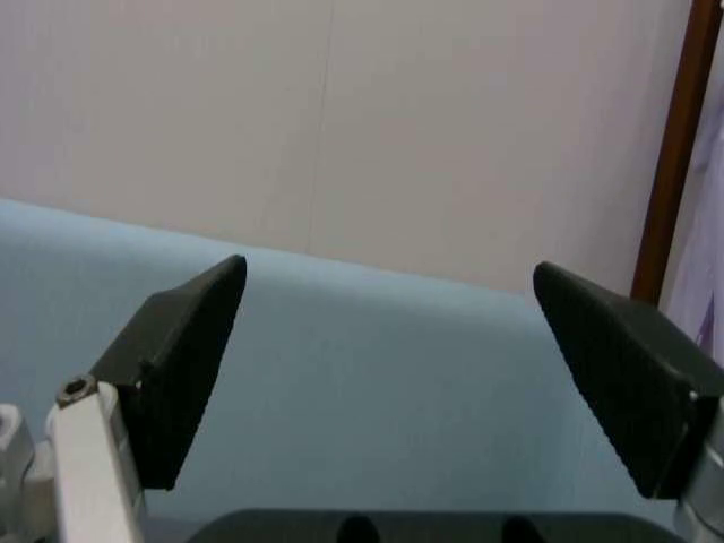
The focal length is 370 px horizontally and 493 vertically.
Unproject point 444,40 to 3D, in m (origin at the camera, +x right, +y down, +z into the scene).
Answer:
(0.167, -0.343, 0.715)

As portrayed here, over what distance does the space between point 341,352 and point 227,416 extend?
0.22m

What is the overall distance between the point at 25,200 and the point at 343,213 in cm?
57.8

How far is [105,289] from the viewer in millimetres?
612

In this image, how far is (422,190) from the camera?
755 millimetres

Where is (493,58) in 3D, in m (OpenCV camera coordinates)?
(0.271, -0.324, 0.731)

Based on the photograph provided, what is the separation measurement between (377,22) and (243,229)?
39.5 cm

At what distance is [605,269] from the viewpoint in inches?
32.23

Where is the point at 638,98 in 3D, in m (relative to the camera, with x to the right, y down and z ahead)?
(0.601, -0.280, 0.777)

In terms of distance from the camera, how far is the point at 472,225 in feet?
2.55

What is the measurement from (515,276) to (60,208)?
2.973ft

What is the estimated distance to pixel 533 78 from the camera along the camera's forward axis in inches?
29.35

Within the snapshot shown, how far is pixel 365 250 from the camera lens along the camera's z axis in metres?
0.76

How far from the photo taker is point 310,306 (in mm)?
680

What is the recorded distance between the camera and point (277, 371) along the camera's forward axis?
26.64 inches

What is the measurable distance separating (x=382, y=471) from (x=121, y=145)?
26.62 inches

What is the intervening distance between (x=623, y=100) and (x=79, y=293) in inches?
42.89

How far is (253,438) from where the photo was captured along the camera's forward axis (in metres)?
0.67
